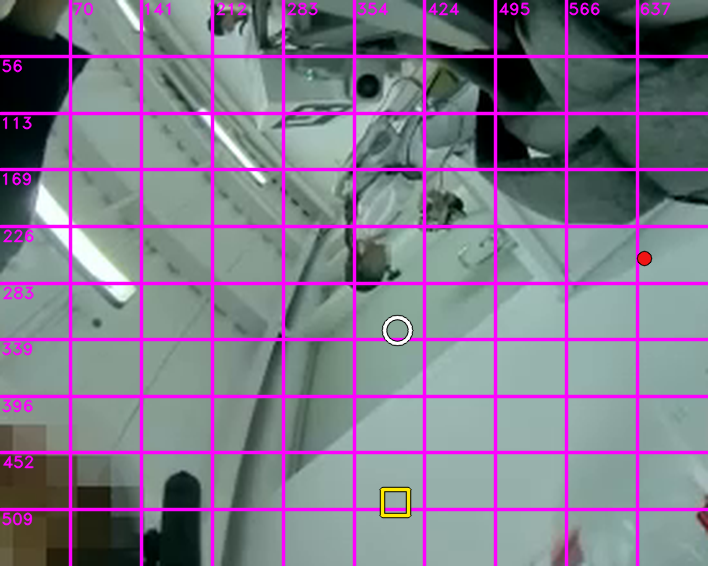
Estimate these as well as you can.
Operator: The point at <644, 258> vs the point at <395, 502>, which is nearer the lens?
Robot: point at <644, 258>
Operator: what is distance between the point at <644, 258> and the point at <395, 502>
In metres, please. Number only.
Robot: 1.15
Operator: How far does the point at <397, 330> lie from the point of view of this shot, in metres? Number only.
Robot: 2.41
